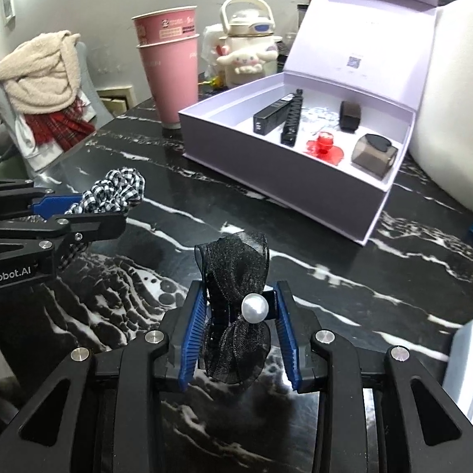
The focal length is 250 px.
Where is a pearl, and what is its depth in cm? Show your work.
Pixel: (255, 304)
Edge pixels: (255, 292), (255, 323)
Size in the image = 323 − 292 = 31 px
Physical size ≈ 1.1 cm
Distance = focal length × physical size / size in the image = 250 × 1.1 / 31 = 8.9 cm
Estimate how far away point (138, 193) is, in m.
0.172
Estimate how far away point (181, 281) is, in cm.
18.1
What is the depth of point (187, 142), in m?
0.277
